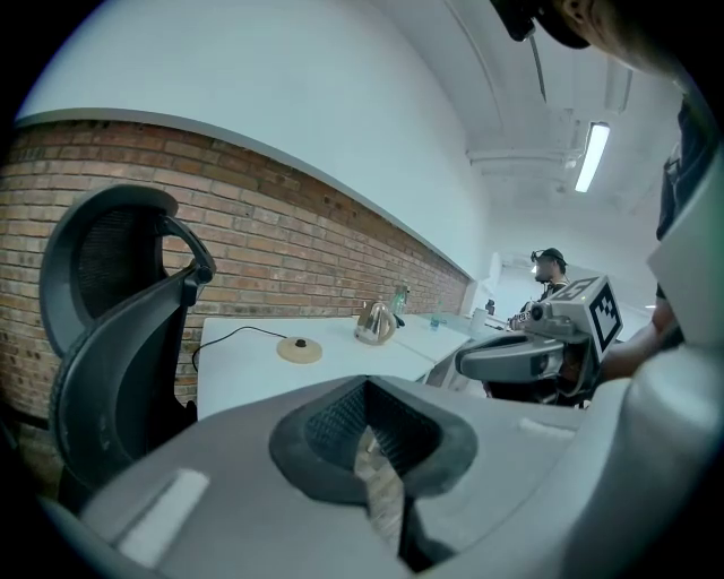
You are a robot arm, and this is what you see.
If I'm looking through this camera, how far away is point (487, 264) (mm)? around 3174 mm
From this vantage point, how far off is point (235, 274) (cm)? around 60.8 cm
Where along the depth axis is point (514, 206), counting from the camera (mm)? around 2757 mm
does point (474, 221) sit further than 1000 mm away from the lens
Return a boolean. true
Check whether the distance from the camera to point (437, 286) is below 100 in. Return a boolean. true
